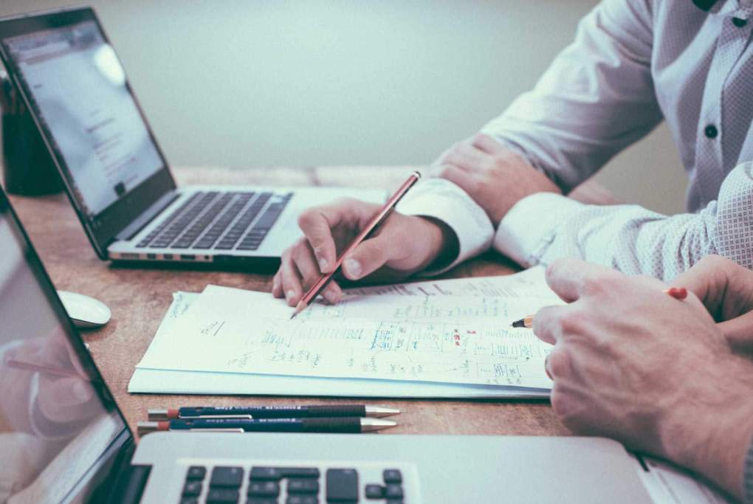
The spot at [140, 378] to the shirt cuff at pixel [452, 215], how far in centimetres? 29.0 centimeters
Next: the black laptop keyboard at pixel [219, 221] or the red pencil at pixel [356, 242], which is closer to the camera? the red pencil
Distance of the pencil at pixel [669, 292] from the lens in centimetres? 47.1 centimeters
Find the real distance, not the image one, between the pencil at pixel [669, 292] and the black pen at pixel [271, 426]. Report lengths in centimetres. 22.9 centimeters
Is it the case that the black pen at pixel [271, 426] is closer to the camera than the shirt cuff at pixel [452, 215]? yep
